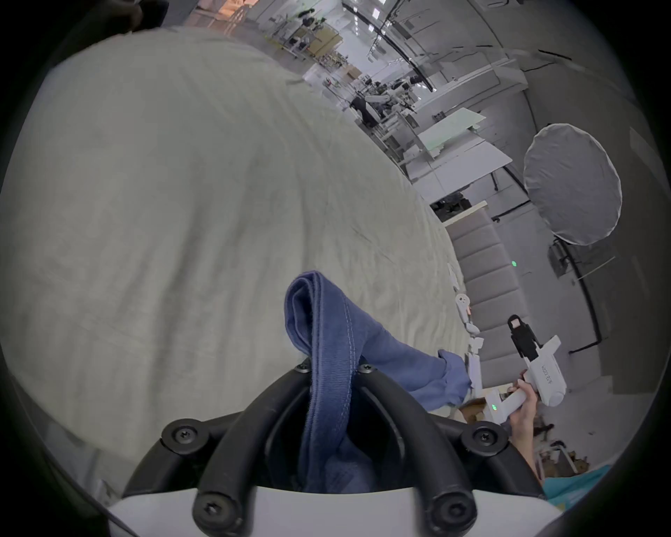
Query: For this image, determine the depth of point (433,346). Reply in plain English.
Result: It's roughly 43.3 cm from the lens.
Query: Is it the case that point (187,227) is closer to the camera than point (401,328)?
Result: Yes.
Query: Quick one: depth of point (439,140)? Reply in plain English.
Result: 297.2 cm, roughly.
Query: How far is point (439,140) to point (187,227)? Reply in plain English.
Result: ~429.5 cm
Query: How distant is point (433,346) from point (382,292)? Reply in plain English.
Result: Estimated: 23.5 cm.
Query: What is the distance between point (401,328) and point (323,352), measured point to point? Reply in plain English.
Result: It comes to 30.0 cm.
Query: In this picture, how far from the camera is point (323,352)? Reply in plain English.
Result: Maybe 8.9 cm.
